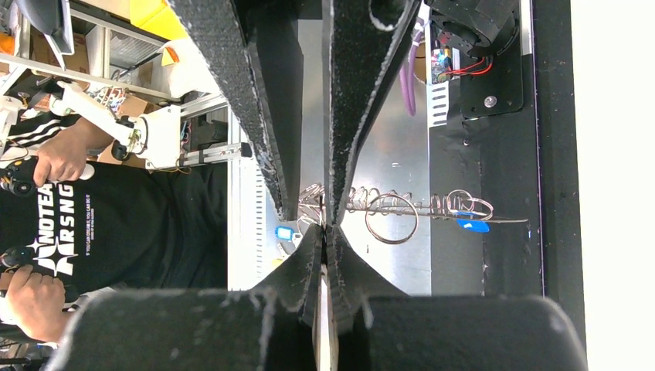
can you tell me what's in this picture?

a dark gripper is reaching over a grey surface toward a piece of coiled wire, while a person in a black printed t-shirt holds some controllers off to the side.

What distance is the spot at (473, 224) from the camera at (centimetres)? Digits only.

41.8

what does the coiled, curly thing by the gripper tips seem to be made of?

metal wire

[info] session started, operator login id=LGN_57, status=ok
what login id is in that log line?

the login id is LGN_57.

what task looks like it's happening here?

someone seems to be operating a robot gripper to pick up or handle a coiled wire object.

